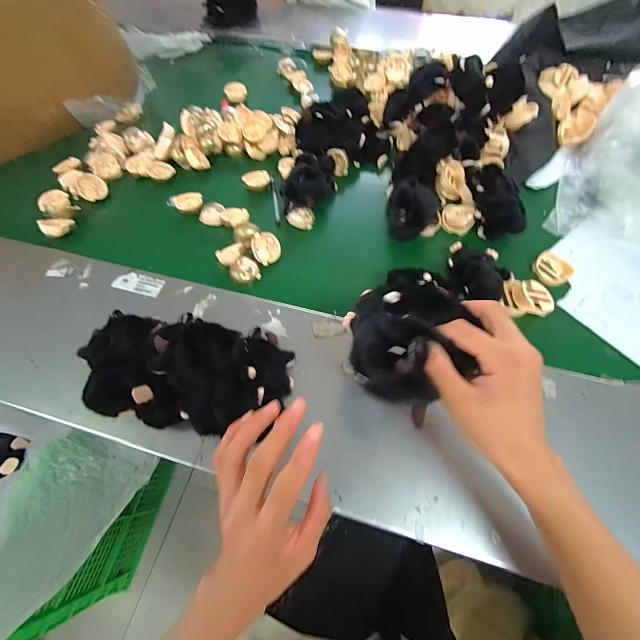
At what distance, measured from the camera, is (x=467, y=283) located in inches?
17.62

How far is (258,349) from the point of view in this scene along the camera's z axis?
1.265 feet

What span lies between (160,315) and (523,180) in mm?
696

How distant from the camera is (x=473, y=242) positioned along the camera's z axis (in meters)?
0.54

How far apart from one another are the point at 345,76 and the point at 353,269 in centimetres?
52.3

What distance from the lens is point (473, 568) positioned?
30.73 inches

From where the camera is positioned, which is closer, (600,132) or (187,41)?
(600,132)

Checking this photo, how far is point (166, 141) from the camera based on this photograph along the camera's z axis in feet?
1.99

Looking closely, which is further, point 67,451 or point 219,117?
point 219,117

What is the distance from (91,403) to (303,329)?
268mm

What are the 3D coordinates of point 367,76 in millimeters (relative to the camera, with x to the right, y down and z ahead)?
(113, -577, 716)

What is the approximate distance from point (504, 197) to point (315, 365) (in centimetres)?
41.5

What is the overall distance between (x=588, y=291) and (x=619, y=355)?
0.11m

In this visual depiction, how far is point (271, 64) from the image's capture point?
2.781 feet

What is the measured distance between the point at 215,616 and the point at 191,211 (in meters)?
0.57

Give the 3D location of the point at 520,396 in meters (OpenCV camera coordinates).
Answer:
(0.149, 0.057, 0.224)

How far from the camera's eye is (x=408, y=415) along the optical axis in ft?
1.24

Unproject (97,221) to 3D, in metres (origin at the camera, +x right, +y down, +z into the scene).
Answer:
(-0.441, -0.195, 0.600)

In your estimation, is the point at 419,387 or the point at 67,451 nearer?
the point at 419,387

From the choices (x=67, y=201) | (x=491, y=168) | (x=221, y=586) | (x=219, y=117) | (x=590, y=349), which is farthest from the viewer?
(x=219, y=117)

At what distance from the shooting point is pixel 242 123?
62.6 cm

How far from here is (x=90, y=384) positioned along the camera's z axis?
1.132 feet

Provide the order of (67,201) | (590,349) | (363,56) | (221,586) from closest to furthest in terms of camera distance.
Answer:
(221,586) → (590,349) → (67,201) → (363,56)
